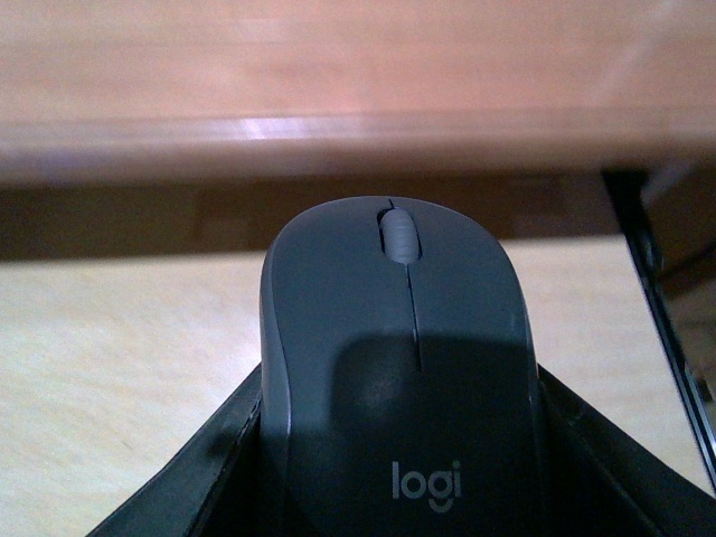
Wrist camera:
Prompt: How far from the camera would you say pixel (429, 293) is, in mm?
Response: 84 mm.

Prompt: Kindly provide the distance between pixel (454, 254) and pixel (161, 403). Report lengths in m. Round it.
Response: 0.14 m.

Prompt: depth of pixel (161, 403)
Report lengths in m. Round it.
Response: 0.17 m.

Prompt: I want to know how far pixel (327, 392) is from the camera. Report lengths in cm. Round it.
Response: 7 cm.

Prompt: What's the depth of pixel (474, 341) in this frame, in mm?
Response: 81 mm.

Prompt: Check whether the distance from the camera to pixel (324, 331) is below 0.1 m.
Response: Yes.

